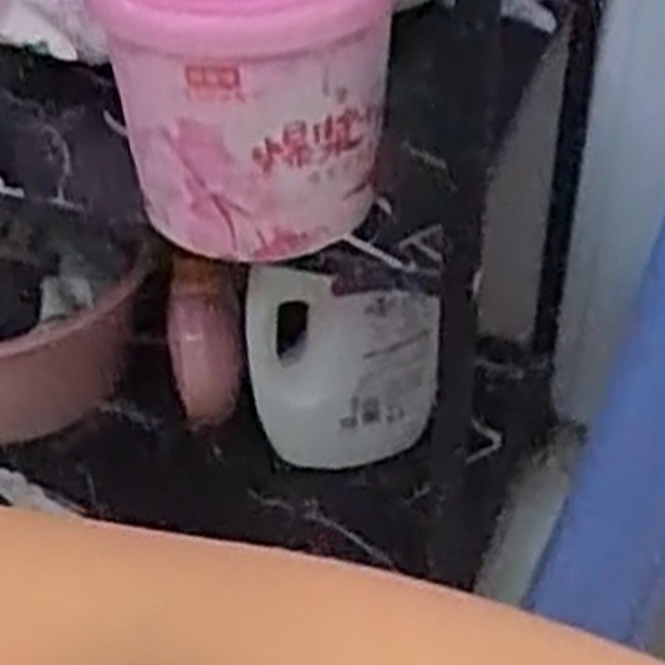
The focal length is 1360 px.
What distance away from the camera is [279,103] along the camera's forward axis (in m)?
0.580

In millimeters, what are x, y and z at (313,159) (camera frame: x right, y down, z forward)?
(-8, -73, 597)

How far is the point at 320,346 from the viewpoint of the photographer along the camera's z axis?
0.877 metres

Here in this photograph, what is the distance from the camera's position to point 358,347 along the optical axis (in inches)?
34.31

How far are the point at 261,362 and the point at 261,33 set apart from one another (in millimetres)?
379

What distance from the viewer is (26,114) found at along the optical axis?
0.813 metres

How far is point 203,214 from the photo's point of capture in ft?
2.079

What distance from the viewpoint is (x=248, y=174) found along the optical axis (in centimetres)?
60.5

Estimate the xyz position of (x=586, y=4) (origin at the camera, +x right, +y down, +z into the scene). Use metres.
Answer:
(0.152, -0.195, 0.855)

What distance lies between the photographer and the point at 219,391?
943 millimetres

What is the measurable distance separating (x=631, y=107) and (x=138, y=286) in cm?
33.0

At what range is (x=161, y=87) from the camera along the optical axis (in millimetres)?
580

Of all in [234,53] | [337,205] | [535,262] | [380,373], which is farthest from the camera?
[535,262]

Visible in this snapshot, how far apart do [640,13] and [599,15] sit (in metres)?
0.024

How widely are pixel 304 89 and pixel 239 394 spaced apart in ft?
1.306

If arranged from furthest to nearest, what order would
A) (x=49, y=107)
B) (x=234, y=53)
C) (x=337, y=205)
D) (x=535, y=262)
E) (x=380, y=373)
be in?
(x=535, y=262), (x=380, y=373), (x=49, y=107), (x=337, y=205), (x=234, y=53)

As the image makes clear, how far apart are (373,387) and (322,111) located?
33.5 cm

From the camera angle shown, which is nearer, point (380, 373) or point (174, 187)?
point (174, 187)

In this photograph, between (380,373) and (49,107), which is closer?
(49,107)

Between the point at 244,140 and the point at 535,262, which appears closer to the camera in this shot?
the point at 244,140

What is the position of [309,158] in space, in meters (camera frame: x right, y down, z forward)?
(-0.010, -0.074, 0.598)

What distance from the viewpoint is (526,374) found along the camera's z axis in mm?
1030

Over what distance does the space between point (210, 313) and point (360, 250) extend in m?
0.263
